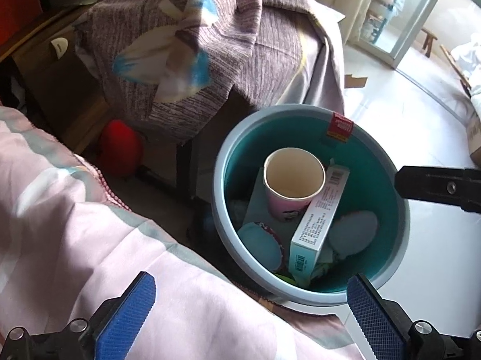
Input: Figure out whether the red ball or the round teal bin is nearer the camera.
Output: the round teal bin
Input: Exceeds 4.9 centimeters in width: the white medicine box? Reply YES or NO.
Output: NO
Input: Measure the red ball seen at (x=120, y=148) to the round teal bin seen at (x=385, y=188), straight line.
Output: 60.6 centimeters
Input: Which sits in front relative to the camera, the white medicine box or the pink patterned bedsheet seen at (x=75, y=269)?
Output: the pink patterned bedsheet
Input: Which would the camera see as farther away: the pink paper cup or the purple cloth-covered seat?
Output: the pink paper cup
